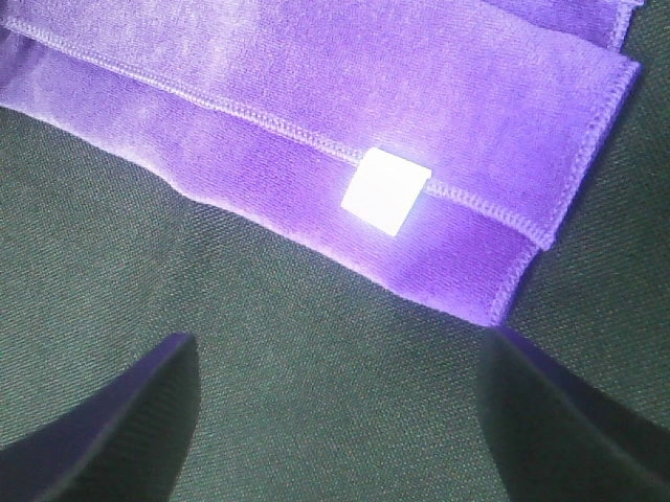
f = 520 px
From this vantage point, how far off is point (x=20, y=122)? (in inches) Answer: 11.3 inches
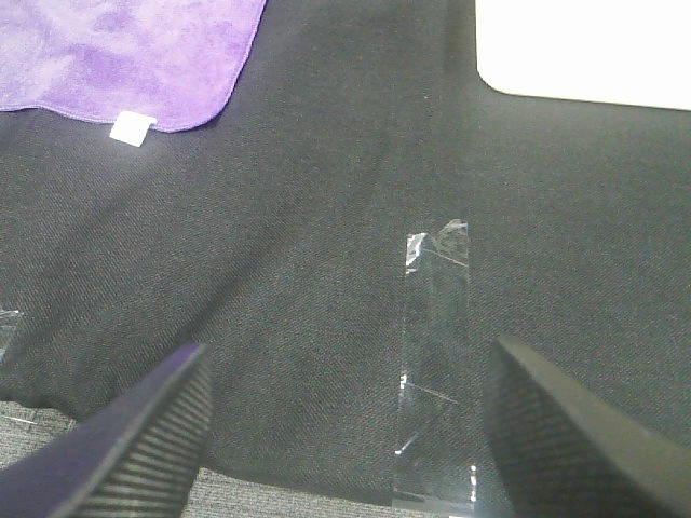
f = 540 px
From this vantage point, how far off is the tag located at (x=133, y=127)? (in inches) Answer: 17.7 inches
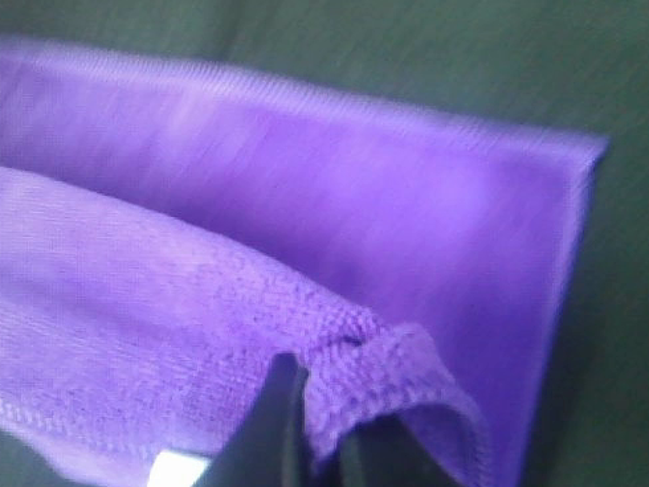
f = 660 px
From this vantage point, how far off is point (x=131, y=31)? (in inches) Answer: 11.6 inches
